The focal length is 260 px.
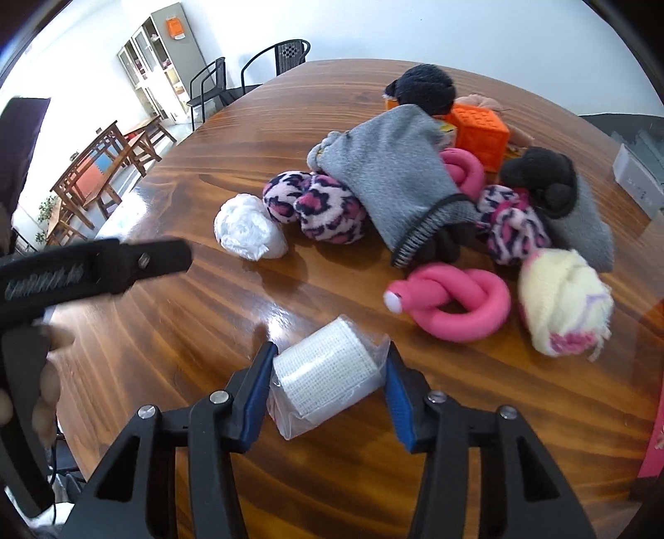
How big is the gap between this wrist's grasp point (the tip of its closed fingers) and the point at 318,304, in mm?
45

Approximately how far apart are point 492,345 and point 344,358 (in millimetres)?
104

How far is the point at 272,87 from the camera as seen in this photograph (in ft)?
1.471

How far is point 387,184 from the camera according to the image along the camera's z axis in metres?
0.136

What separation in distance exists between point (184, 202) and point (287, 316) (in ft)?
0.705

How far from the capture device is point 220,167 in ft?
0.943

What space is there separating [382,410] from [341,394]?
0.052 meters

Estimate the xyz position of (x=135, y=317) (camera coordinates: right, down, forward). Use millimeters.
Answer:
(-186, 34, 194)

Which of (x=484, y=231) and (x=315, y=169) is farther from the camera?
(x=315, y=169)

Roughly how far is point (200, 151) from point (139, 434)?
16.23 inches

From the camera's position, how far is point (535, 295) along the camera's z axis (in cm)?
10.7

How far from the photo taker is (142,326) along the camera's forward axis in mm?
187

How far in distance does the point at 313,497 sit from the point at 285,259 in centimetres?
16.6

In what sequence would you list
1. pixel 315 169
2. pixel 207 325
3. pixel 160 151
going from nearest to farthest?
pixel 207 325 → pixel 315 169 → pixel 160 151

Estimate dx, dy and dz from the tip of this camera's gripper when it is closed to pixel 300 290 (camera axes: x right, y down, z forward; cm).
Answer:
(-2.0, -3.1, 4.6)

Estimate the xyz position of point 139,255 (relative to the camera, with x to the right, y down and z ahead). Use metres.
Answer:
(-0.082, -0.012, 0.089)

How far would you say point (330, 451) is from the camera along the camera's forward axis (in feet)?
0.398

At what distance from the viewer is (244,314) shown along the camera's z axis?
174 millimetres

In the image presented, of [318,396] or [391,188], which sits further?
[391,188]

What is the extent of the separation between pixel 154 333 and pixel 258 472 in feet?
0.470

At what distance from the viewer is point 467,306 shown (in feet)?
0.434

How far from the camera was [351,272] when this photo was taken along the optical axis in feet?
0.576

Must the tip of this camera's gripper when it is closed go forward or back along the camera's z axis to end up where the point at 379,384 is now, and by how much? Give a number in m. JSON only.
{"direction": "back", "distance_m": 0.030}

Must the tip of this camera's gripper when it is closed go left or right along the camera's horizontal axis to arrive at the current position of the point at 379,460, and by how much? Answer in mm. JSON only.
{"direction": "right", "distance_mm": 28}

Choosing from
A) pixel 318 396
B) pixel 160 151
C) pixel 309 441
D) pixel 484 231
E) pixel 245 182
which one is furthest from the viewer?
pixel 160 151

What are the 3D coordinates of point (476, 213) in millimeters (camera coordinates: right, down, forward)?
(87, -41, 126)

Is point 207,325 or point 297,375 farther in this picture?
point 207,325
